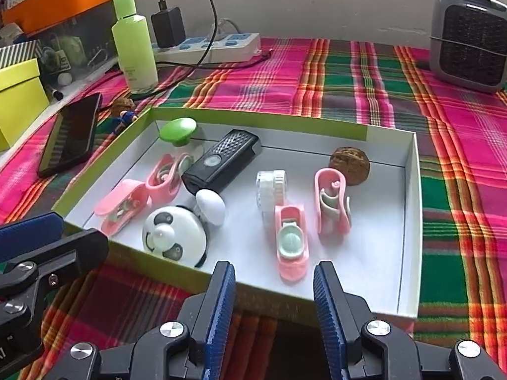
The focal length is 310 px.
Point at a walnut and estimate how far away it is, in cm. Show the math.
Location: (352, 162)
Edges: (336, 150), (366, 178)
Size in pixels = sqrt((366 - 336)^2 + (178 - 150)^2) = 41 px
Physical size: about 3.0 cm
Distance from the camera = focal length * physical size / size in pixels = 310 * 3.0 / 41 = 22.7 cm
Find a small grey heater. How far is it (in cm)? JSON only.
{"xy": [473, 28], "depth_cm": 28.1}
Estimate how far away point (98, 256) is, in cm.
12.8
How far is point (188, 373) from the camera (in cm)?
6.7
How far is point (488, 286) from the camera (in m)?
0.154
